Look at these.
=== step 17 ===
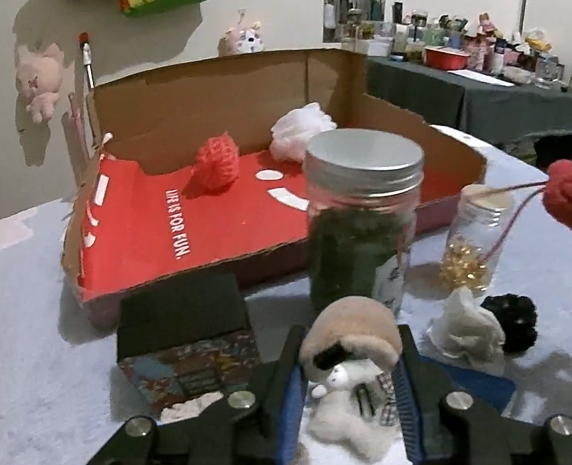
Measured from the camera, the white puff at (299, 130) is 405 mm away.
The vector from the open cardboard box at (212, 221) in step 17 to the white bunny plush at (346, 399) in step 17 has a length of 220 mm.
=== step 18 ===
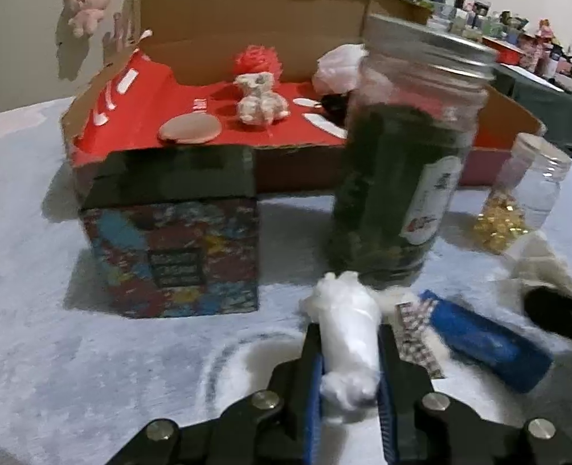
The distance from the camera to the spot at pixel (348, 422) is 95 mm.
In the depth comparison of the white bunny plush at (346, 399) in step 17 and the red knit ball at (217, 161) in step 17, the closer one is the white bunny plush.
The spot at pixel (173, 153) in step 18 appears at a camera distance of 139 mm.
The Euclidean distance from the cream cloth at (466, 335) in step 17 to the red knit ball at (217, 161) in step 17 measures 286 mm.
